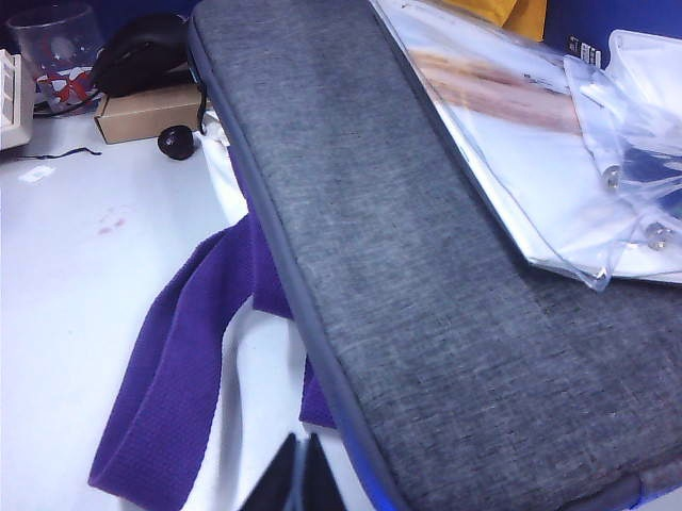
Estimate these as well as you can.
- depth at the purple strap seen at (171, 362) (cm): 20.0
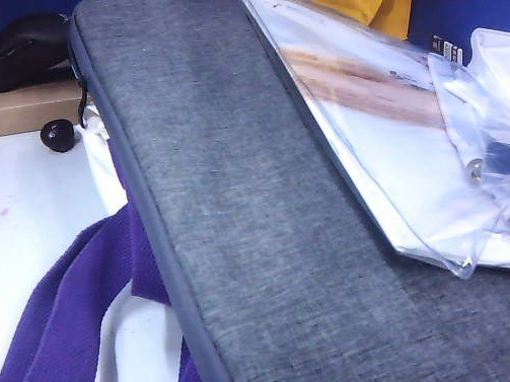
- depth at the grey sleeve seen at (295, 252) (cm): 18.2
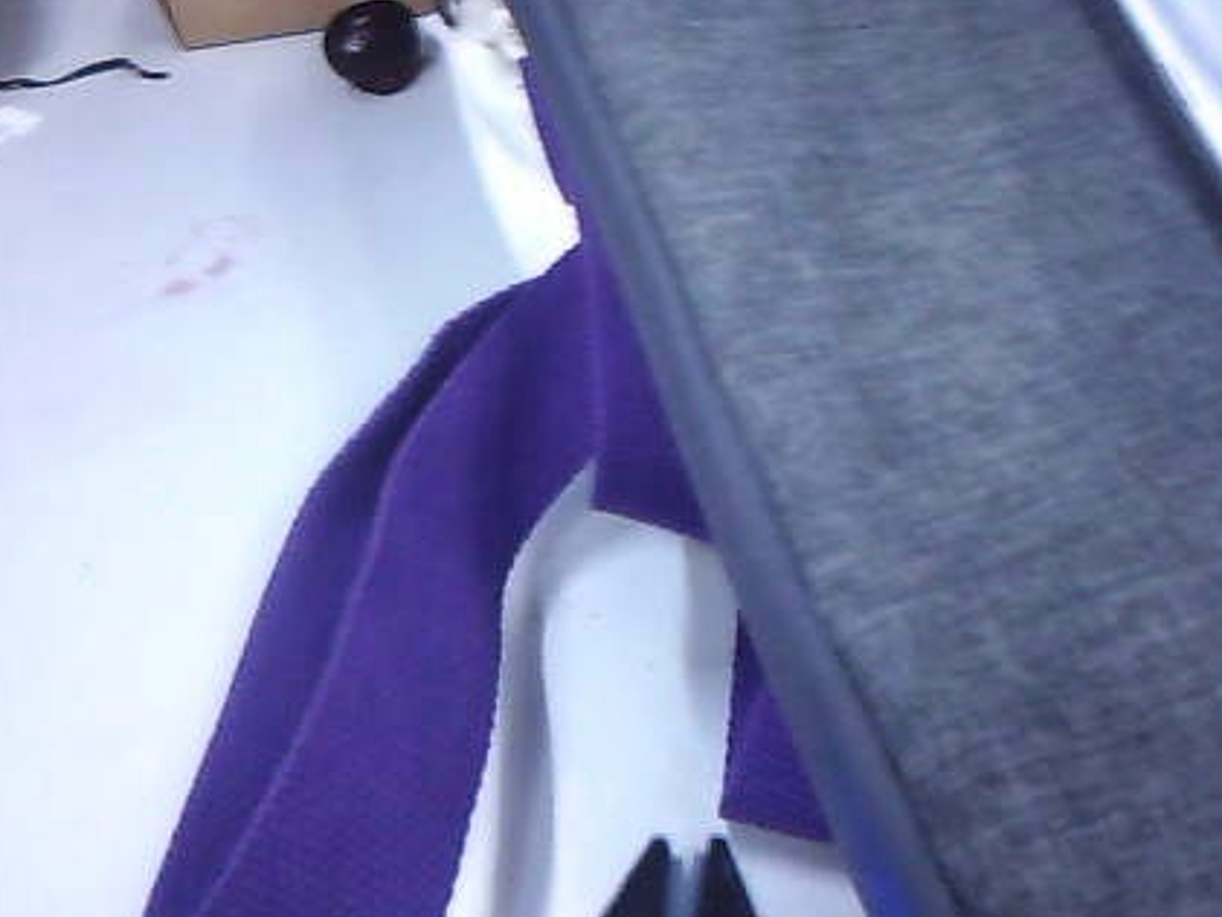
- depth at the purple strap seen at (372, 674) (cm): 19.7
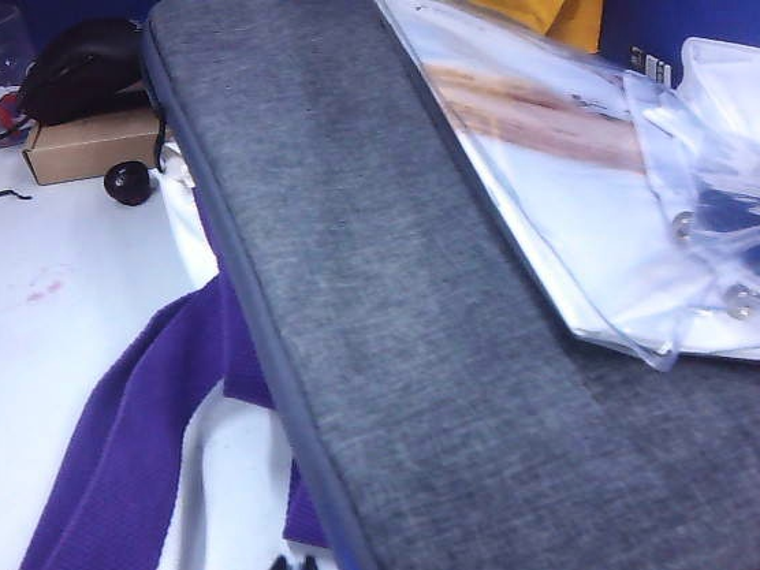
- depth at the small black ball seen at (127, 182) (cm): 41.2
